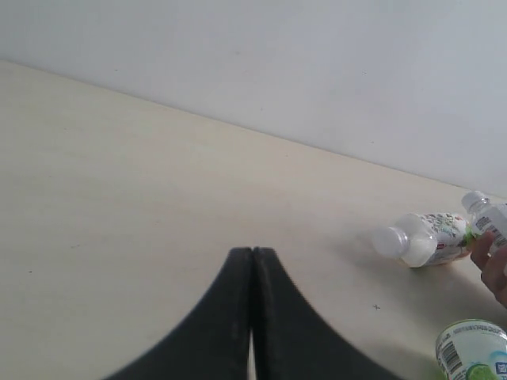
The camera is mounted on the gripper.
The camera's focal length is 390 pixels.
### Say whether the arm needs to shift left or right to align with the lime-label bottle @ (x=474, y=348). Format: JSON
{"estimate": "right"}

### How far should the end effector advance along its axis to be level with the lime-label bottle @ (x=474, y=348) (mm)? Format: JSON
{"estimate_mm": 175}

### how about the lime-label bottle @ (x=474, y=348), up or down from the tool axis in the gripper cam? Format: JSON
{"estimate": "down"}

